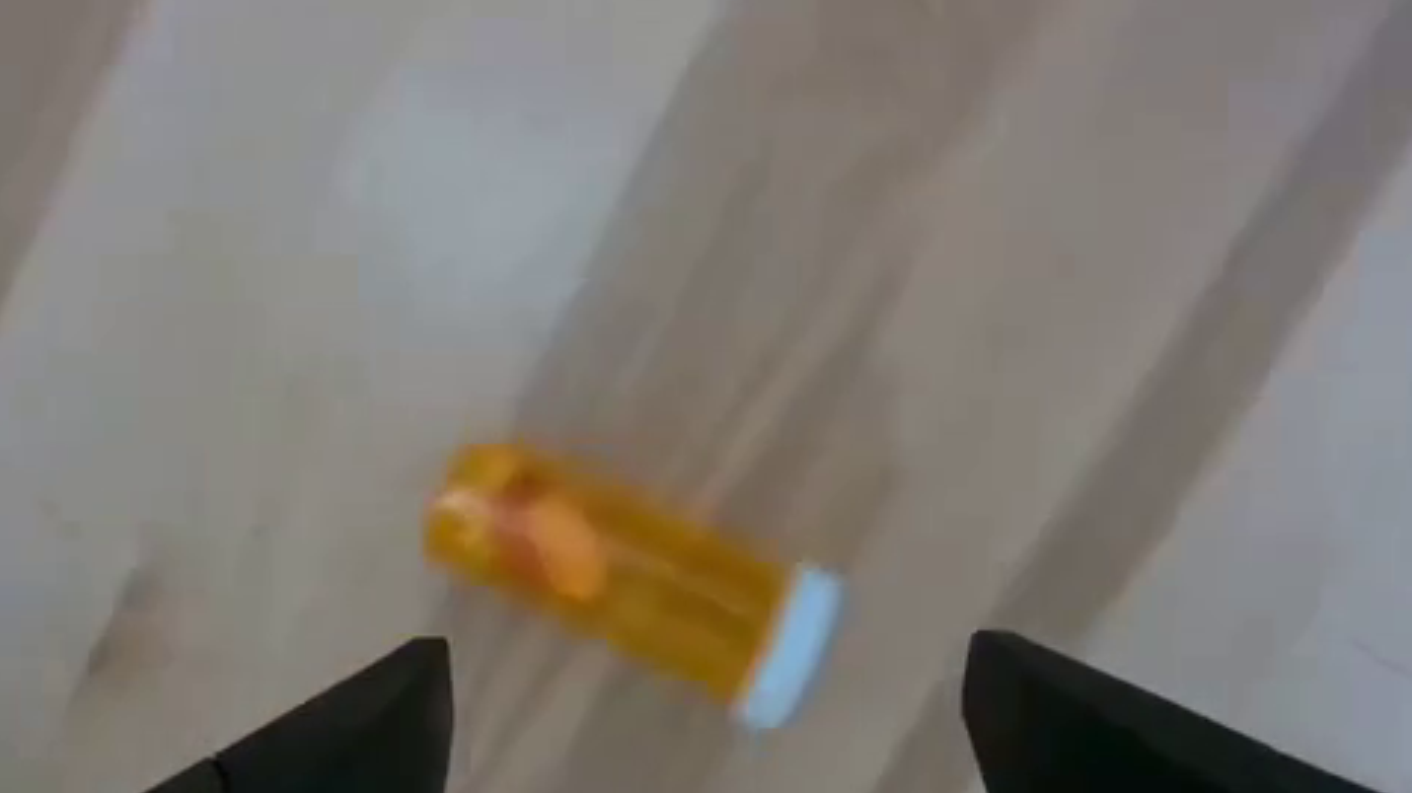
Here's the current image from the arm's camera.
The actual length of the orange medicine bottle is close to 69 millimetres.
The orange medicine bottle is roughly 25 millimetres across.
